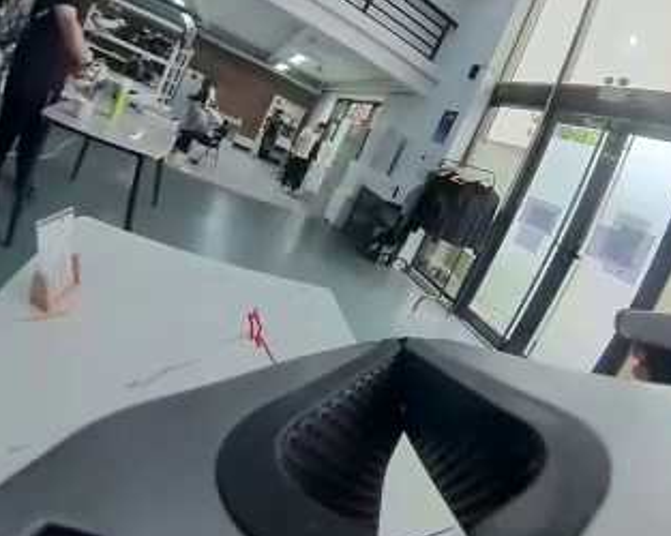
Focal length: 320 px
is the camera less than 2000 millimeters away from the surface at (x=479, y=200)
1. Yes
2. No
2.
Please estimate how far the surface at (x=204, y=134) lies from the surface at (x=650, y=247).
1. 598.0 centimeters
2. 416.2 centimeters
1.
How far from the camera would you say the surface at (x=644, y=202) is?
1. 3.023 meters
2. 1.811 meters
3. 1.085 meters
2.
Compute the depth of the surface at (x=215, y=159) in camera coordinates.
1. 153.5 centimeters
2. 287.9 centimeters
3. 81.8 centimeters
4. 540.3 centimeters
4.
